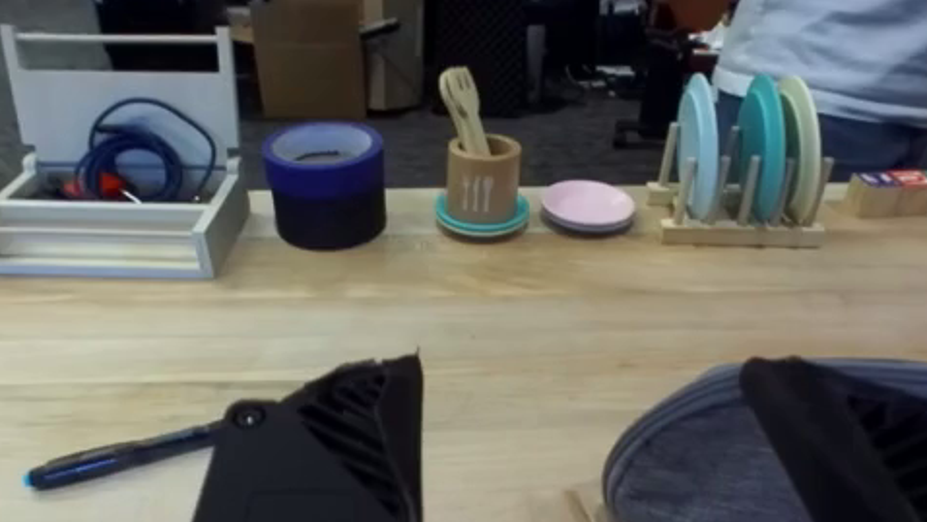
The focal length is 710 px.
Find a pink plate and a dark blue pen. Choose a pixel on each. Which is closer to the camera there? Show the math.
Pink plate: pixel (590, 204), depth: about 60.7 cm
Dark blue pen: pixel (103, 460), depth: about 38.1 cm
Depths: 38.1 < 60.7
Answer: dark blue pen
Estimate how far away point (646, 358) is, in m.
0.457
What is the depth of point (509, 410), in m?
0.421
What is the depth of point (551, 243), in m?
0.577
